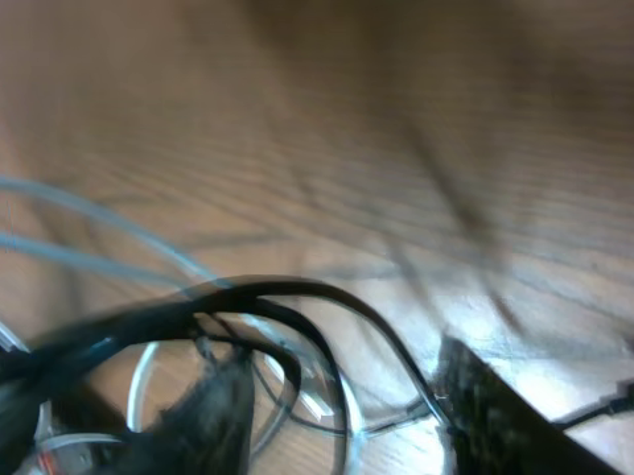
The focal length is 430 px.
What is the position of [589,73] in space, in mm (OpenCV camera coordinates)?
(102, -62, 154)

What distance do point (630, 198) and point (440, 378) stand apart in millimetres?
112

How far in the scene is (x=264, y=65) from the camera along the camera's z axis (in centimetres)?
24.1

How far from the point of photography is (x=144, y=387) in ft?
1.128

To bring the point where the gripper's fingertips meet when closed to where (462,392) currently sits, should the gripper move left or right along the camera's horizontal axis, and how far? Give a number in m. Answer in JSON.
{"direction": "right", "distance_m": 0.023}

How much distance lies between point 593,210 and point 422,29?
0.349 feet

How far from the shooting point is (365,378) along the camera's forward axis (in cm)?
22.6

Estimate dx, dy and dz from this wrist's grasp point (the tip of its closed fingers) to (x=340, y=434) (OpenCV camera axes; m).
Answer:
(0.008, 0.076, 0.144)

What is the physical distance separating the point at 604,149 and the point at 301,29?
15.6cm

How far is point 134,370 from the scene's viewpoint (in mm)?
350

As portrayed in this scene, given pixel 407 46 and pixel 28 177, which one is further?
pixel 28 177

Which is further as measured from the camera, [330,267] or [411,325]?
[330,267]

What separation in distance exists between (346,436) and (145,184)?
0.717ft

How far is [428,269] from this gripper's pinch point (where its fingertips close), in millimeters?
117

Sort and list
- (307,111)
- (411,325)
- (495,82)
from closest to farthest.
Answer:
1. (495,82)
2. (411,325)
3. (307,111)

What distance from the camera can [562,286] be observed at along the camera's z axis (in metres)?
0.167

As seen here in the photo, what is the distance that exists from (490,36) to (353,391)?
0.184 m

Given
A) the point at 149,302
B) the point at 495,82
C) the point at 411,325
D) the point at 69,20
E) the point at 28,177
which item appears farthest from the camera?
the point at 28,177

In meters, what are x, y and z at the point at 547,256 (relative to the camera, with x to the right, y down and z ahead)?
(0.094, 0.008, 0.169)

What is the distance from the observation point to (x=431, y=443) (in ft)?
0.681

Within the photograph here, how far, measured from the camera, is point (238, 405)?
8.5 cm

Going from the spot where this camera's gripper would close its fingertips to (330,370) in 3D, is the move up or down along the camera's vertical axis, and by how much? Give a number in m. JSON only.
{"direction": "down", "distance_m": 0.039}

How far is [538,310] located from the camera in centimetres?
17.3

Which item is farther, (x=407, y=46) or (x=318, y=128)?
(x=318, y=128)

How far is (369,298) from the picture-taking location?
219mm

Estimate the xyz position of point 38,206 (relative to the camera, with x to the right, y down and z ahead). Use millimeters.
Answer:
(-259, -29, 412)

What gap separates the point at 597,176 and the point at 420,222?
7.4 centimetres
